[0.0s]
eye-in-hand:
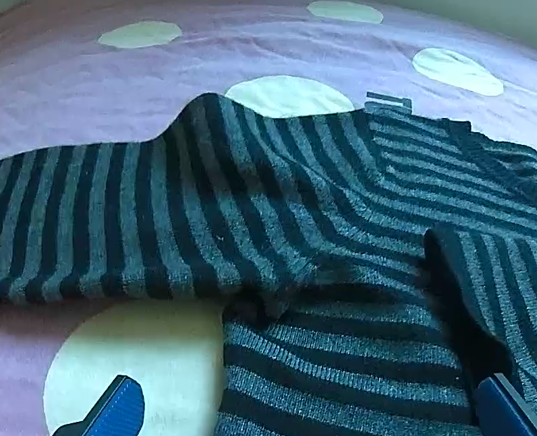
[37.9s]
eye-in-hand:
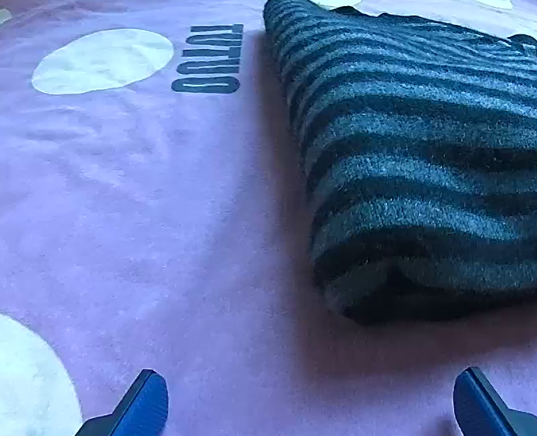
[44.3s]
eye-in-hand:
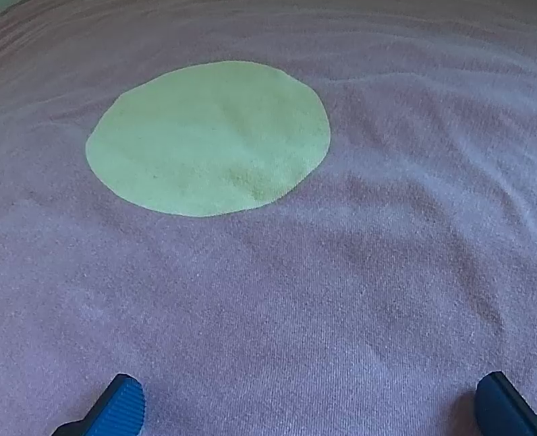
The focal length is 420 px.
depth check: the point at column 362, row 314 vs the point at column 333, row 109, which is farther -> The point at column 333, row 109 is more distant.
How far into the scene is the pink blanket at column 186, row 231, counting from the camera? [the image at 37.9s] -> Around 0.170 metres.
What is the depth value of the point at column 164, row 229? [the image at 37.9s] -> Roughly 0.170 metres.
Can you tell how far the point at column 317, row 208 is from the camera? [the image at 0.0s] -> Around 0.216 metres.
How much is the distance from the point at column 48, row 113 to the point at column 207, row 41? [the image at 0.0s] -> Best guess: 0.191 metres.
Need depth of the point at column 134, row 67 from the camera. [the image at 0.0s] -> 0.380 metres.
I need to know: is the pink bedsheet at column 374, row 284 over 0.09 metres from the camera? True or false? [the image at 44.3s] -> true
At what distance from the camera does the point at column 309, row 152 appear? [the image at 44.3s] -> The point at column 309, row 152 sits about 0.175 metres away.
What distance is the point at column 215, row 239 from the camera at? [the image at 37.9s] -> Maybe 0.166 metres.
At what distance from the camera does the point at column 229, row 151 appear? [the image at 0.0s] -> About 0.229 metres.
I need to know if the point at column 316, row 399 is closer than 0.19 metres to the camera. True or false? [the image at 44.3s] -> true
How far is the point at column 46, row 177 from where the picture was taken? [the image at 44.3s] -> Close to 0.200 metres.
